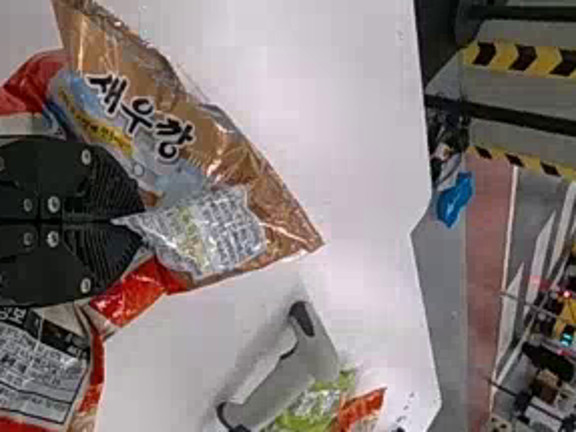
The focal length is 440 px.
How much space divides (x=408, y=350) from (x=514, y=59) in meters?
1.770

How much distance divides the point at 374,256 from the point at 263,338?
22.6 centimetres

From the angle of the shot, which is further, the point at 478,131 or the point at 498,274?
the point at 498,274

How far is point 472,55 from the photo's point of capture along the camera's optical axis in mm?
2267

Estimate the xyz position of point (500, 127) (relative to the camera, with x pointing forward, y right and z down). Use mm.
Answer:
(2440, 1176, -489)

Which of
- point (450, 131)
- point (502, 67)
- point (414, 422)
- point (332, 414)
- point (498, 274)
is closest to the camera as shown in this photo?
point (332, 414)

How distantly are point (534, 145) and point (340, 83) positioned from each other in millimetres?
2322

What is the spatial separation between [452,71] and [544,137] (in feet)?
1.964

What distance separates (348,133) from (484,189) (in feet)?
10.482

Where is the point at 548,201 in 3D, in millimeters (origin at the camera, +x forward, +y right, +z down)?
(5363, 3172, -170)

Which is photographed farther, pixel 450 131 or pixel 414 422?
pixel 450 131

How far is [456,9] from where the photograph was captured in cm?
206.3

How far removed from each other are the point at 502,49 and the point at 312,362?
2210 mm

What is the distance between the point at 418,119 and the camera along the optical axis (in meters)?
0.600

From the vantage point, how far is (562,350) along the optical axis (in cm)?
721.7

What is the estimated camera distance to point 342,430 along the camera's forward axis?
756 mm

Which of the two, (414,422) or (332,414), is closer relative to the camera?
(332,414)

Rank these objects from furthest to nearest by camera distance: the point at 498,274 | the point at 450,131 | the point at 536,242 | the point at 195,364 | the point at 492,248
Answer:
the point at 536,242, the point at 498,274, the point at 492,248, the point at 450,131, the point at 195,364

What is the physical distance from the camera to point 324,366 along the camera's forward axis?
0.483 m

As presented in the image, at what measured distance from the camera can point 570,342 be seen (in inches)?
289.08

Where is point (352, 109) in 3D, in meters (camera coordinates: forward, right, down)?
(0.483, 0.070, -0.117)

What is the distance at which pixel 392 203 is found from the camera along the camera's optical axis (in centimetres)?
63.2

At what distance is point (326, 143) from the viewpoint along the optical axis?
470mm
